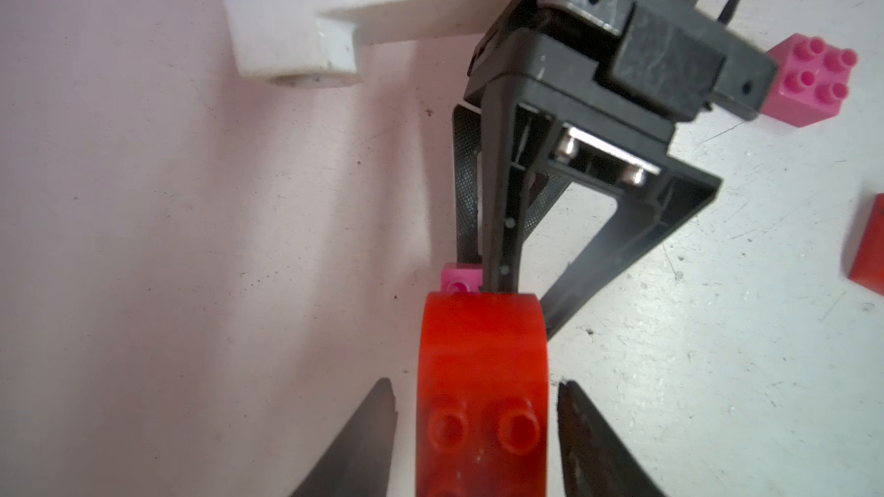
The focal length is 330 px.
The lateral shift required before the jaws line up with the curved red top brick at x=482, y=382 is 0.2 cm right.
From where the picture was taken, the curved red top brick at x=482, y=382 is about 7.3 cm away.
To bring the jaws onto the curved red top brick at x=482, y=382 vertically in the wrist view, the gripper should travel 2.4 cm up.
